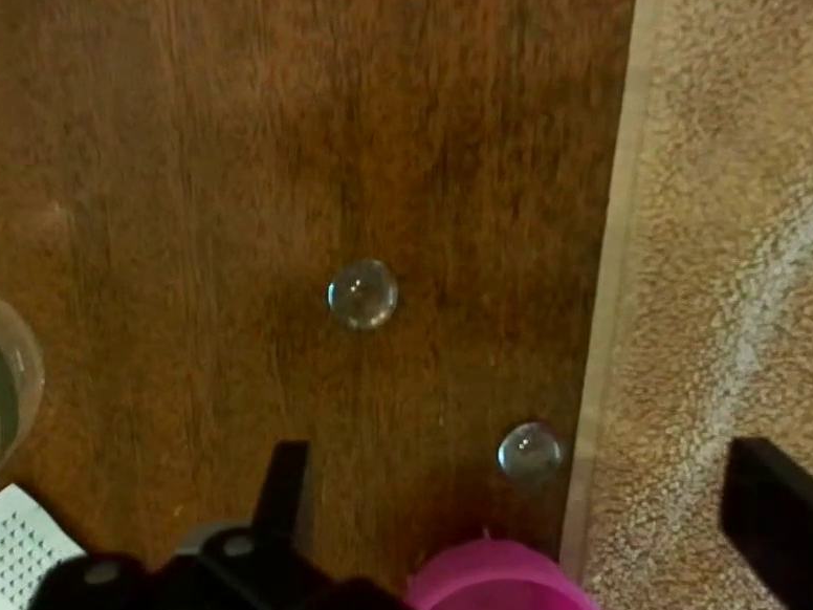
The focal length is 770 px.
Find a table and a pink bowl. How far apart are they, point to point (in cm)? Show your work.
Table: pixel (173, 170), depth: about 20.3 cm
Pink bowl: pixel (491, 564), depth: about 20.6 cm
Difference across the image: about 13.5 cm
Depth difference = 20.6 - 20.3 = 0.3 cm
Total distance = sqrt(difference across the image^2 + depth difference^2) = sqrt(13.5^2 + 0.3^2) = 13.5 cm
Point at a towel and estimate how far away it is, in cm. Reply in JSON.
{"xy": [748, 243], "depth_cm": 20.8}
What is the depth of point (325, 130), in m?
0.201
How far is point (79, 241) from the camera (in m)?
0.208
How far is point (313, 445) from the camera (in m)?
0.225
